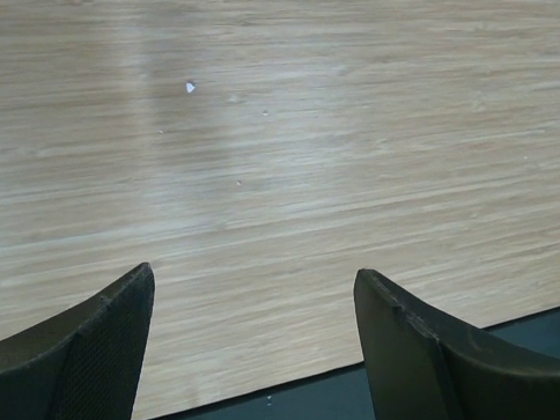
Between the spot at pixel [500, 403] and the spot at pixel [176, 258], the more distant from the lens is the spot at pixel [176, 258].
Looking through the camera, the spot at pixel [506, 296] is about 385 millimetres away.
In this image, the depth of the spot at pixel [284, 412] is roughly 336 millimetres.
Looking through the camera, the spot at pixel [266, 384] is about 324 millimetres away.
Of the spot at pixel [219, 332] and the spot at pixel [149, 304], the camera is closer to the spot at pixel [149, 304].
